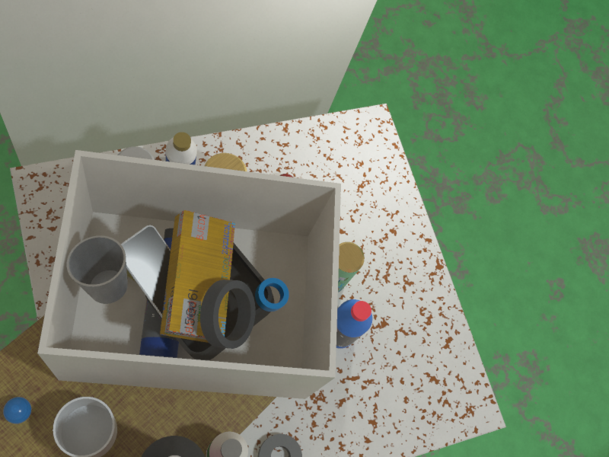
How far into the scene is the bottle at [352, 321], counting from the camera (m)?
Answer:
1.13 m from the camera.
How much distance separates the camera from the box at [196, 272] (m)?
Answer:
The camera is 1.05 m from the box at [196, 272].
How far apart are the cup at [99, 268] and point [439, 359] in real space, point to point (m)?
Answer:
~0.61 m
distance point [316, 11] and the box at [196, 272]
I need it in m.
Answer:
Just about 0.62 m.
